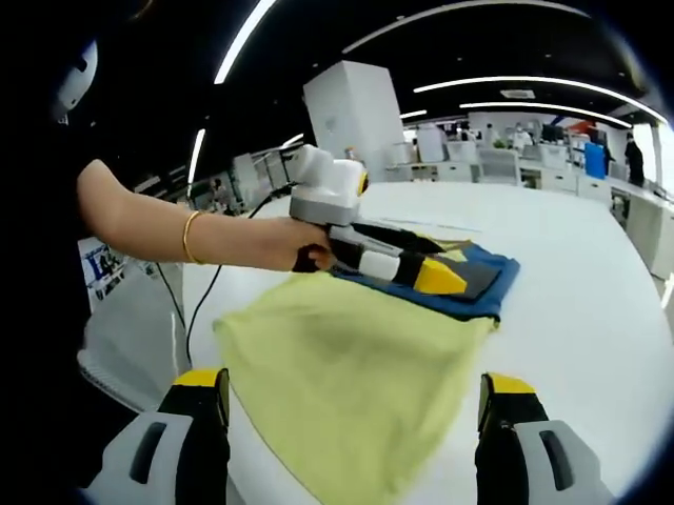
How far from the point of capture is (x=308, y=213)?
0.20 m

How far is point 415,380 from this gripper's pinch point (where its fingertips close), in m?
0.09

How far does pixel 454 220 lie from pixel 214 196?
5.80 metres

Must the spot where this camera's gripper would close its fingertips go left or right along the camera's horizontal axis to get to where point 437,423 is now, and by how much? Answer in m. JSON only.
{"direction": "right", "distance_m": 0.060}

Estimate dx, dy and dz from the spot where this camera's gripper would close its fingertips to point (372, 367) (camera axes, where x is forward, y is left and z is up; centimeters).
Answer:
(8.5, -1.2, -4.5)

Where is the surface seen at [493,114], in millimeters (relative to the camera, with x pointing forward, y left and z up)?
(4366, -4275, 4651)

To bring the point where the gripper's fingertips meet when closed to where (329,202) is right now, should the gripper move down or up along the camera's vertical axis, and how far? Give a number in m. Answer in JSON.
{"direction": "up", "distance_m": 0.116}

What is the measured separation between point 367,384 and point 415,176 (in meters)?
3.35

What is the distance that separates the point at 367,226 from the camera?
247 mm

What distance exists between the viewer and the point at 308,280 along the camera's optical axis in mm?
404

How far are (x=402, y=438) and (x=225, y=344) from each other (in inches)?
10.88

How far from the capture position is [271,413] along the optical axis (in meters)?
0.18

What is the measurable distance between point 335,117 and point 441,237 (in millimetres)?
3147

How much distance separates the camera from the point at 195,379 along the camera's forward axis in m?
0.08

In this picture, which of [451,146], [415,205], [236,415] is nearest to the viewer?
[236,415]

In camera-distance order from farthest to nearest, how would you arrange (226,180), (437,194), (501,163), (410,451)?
(226,180), (501,163), (437,194), (410,451)

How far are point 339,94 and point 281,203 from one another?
222.0 centimetres

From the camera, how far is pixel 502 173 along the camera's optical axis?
65.11 inches

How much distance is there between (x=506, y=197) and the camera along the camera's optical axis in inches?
24.36

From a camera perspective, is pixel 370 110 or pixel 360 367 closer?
pixel 360 367

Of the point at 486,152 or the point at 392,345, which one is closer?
the point at 392,345

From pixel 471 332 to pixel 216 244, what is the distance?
288 millimetres

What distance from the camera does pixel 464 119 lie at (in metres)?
4.98

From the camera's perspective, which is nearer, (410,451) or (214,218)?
(410,451)

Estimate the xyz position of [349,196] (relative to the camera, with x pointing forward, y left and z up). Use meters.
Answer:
(0.197, 0.000, 0.068)

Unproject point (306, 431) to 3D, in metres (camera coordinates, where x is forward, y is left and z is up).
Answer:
(0.159, 0.038, -0.145)

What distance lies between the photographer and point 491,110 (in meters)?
4.35
